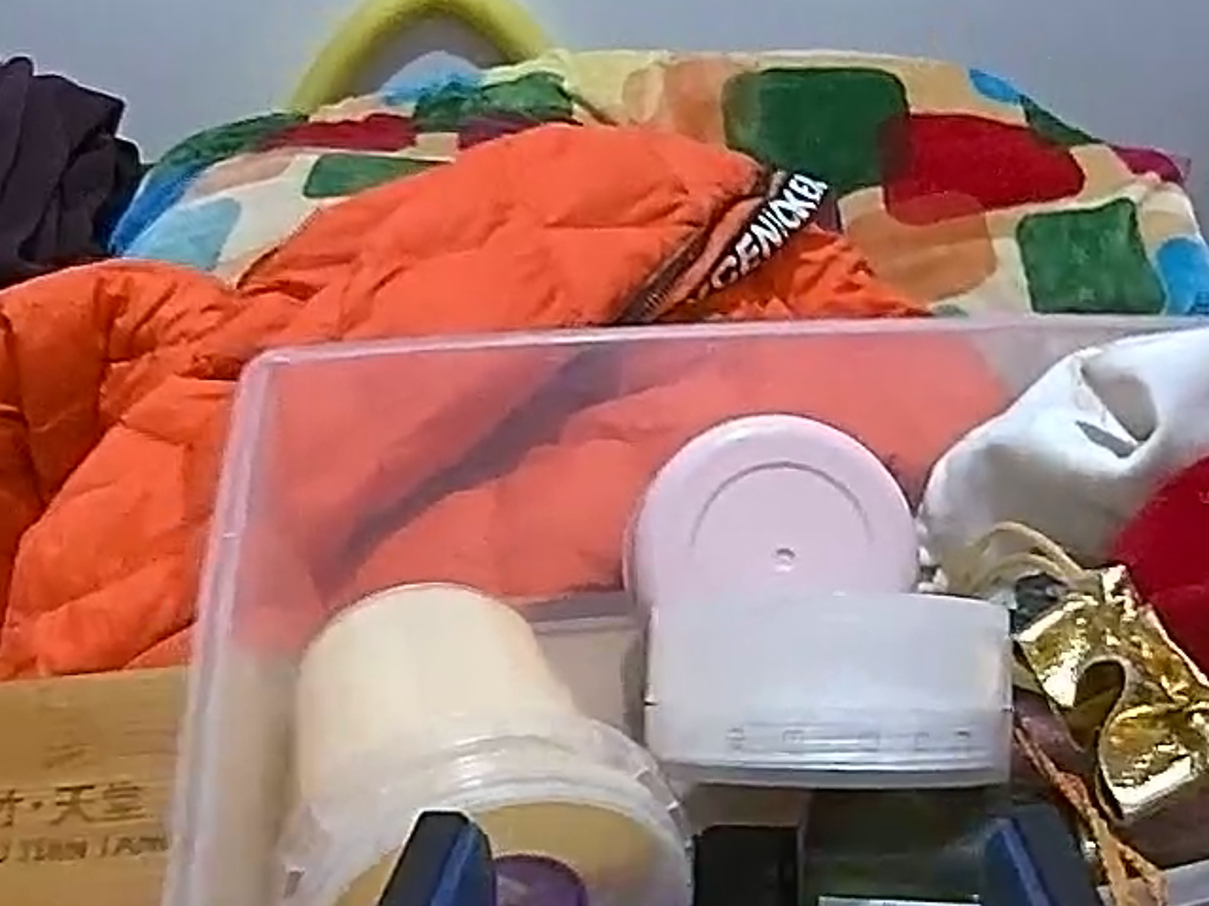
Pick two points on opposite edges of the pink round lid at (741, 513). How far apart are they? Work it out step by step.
Actual size ≈ 5.7 cm
Opposite edges: (631, 526), (904, 494)
Size in the image = sqrt((904 - 631)^2 + (526 - 494)^2) = 275 px
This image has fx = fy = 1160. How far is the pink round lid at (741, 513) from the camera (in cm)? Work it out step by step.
Depth = focal length * actual size / size in the image = 1160 * 5.7 / 275 = 24.0 cm
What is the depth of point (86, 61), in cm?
142.0
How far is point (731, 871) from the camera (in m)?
0.191
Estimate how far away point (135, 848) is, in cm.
21.2
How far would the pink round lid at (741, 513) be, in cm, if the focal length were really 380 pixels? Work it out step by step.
Depth = focal length * actual size / size in the image = 380 * 5.7 / 275 = 7.9 cm
